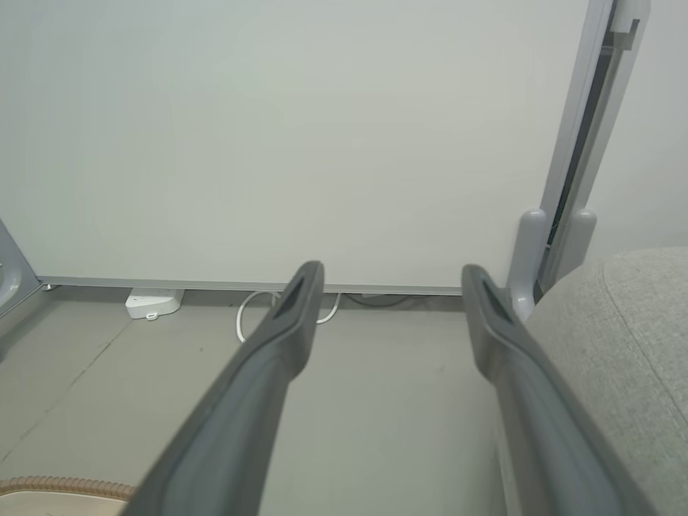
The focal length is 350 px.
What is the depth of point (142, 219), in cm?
59.0
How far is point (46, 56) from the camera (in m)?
0.449
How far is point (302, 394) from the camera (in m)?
0.555
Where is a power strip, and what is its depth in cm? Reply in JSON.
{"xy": [151, 301], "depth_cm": 68.8}
